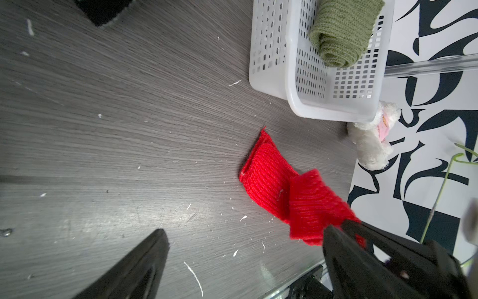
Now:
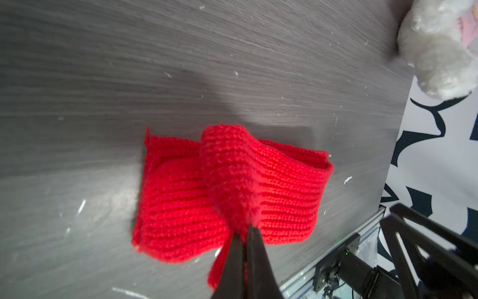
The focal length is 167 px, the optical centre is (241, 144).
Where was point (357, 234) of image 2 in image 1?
[320, 265]
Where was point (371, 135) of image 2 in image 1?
[331, 186]
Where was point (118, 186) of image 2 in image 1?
[203, 198]
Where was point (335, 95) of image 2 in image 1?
[310, 158]
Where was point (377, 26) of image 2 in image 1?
[334, 120]
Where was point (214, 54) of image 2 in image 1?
[255, 135]
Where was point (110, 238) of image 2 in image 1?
[192, 227]
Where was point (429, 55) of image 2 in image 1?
[362, 142]
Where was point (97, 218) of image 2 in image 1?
[190, 214]
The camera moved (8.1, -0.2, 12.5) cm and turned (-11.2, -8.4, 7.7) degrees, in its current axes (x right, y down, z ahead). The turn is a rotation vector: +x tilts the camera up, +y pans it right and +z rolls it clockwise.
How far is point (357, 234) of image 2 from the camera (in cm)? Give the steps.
Match in image 1: (320, 265)
Lens distortion: small, but non-square pixels can throw off triangulation
Estimated depth ≈ 45.9 cm
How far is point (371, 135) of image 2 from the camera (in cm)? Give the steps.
Match in image 1: (331, 186)
Lens distortion: small
Corrected for the turn = (331, 186) rotated by (11.2, 8.4, -7.7) degrees = (366, 140)
Disparity in x = 366 − 371 = -5 px, too small to triangulate
Estimated depth ≈ 37.9 cm
